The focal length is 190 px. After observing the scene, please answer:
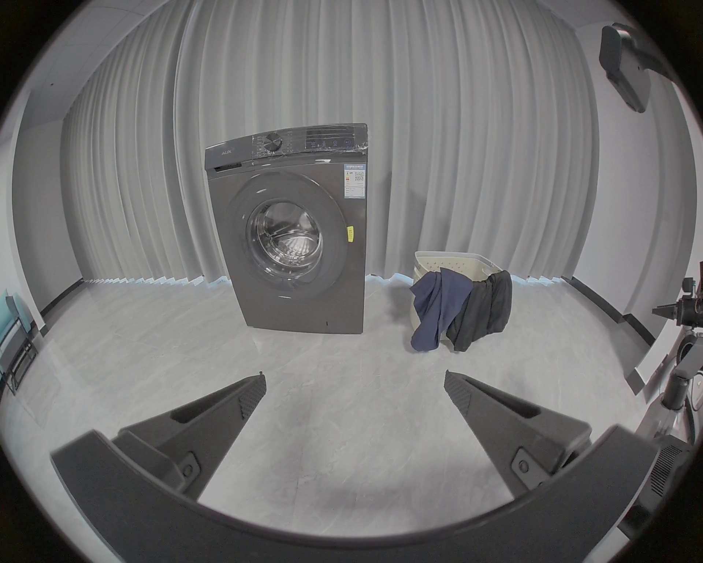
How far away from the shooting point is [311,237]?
711 mm

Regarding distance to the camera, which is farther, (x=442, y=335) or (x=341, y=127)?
(x=442, y=335)

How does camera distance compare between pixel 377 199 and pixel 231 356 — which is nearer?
pixel 231 356

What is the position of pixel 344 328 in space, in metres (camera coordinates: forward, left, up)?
(0.863, 0.030, -0.217)

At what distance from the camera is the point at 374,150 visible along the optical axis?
1008 mm

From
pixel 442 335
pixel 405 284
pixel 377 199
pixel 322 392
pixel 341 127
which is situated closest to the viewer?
pixel 341 127

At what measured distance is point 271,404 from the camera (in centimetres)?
57.3

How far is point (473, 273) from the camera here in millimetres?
902

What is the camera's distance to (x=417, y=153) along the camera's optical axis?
98.2 cm

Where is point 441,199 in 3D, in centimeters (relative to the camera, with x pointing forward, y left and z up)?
(110.8, -57.9, 52.8)

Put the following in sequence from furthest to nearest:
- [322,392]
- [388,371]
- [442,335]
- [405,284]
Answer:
[405,284] → [442,335] → [388,371] → [322,392]

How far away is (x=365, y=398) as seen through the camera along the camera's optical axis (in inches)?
23.90

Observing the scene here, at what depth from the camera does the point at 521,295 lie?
1153 mm

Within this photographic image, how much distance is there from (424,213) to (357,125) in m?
0.761

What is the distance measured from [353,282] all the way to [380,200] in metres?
0.668

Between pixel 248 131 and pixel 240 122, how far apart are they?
0.302ft

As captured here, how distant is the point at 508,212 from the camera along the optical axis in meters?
1.068

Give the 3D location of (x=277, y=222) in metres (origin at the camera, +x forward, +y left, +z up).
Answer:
(0.679, 0.280, 0.222)

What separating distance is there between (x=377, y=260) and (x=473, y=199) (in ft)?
2.581

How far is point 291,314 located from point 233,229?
437 mm

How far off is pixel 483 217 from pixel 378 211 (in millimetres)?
740

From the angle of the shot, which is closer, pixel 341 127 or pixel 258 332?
pixel 341 127

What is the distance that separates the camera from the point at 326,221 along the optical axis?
2.089 ft
